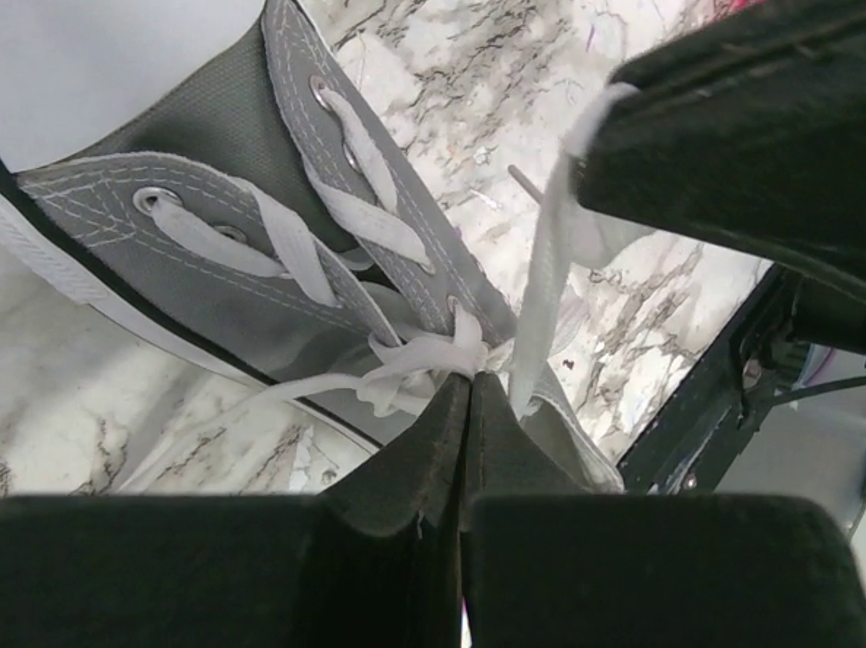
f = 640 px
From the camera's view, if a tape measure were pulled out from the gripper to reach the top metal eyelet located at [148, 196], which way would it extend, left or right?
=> left
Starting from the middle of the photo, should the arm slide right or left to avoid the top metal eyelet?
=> right
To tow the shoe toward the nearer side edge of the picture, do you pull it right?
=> no
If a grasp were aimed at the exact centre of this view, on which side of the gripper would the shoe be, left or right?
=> left
